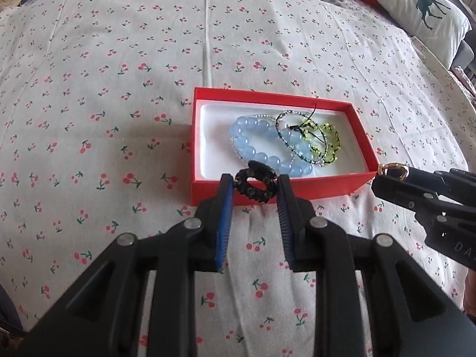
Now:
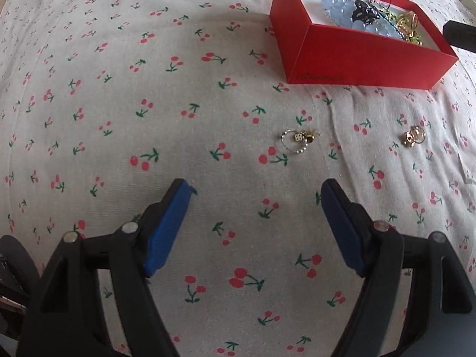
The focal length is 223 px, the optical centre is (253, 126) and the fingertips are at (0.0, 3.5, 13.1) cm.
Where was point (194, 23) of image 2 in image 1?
[121, 138]
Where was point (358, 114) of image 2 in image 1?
[254, 234]
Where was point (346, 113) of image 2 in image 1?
[240, 234]
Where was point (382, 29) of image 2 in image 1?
[289, 155]
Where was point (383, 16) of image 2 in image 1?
[301, 131]
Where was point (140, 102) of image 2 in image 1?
[79, 211]
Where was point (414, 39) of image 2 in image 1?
[328, 157]
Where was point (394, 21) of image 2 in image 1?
[315, 131]
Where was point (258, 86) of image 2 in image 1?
[163, 210]
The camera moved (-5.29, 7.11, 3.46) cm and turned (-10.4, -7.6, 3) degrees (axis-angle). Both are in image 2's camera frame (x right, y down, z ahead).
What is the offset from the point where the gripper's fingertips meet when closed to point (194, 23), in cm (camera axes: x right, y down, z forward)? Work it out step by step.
Same point in image 1: (121, 138)
Lens distortion: too large to triangulate
Depth by eye ≈ 17.7 cm
Right of the camera ≈ -5.3 cm
Down from the camera ≈ -9.1 cm
Offset = (right, down, depth) - fingertips = (-5.3, -9.1, 17.7) - (0.0, 3.5, 13.1) = (-5.3, -12.6, 4.6) cm
Between the fingers? no
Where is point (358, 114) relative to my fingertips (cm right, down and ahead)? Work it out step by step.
Same point in image 1: (254, 234)
Lens distortion: too large to triangulate
Depth by eye ≈ 15.9 cm
Right of the camera ≈ 8.2 cm
Down from the camera ≈ -0.9 cm
Offset = (right, down, depth) - fingertips = (8.2, -0.9, 15.9) - (0.0, 3.5, 13.1) = (8.2, -4.4, 2.8) cm
Between the fingers? no
